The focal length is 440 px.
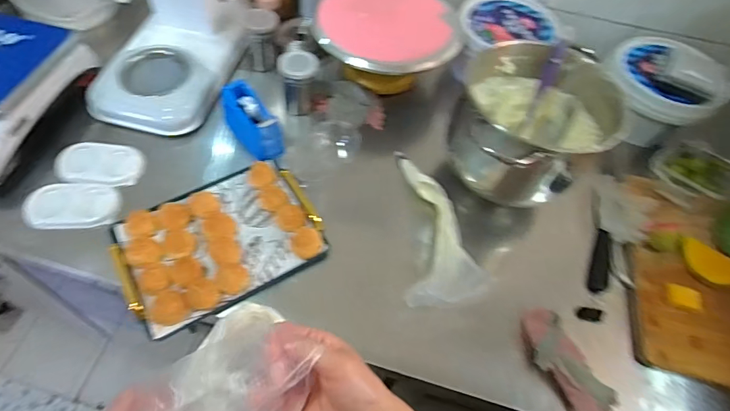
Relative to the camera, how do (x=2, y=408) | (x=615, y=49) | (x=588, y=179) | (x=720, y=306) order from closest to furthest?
(x=720, y=306) → (x=588, y=179) → (x=615, y=49) → (x=2, y=408)

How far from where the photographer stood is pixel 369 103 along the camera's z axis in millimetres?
885

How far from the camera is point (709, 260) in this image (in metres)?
0.745

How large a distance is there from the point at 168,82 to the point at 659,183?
909 millimetres

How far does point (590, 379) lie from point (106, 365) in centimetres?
123.8

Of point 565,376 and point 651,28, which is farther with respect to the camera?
point 651,28

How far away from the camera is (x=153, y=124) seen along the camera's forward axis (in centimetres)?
80.4

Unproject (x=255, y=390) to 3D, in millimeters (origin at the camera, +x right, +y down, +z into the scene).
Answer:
(-79, 132, 308)

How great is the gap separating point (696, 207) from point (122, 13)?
3.891ft

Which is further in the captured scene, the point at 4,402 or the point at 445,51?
the point at 4,402

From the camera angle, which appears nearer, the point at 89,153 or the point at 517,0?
the point at 89,153

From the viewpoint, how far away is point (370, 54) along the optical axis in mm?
1038

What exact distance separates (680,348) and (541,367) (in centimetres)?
21.7

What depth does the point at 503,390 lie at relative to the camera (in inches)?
25.04

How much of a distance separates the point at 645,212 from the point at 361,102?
538 millimetres

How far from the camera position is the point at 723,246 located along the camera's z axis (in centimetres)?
79.9

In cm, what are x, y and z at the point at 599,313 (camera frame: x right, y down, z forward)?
(35.3, 16.4, 69.7)

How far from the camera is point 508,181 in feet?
2.409

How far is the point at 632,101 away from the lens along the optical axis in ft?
2.886

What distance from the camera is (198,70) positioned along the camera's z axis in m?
0.828

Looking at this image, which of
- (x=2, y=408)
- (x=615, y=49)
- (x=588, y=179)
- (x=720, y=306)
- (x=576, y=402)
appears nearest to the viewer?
(x=576, y=402)

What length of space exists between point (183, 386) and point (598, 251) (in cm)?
68.2

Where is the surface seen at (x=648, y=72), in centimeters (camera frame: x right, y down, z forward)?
(52.7, -25.0, 86.2)
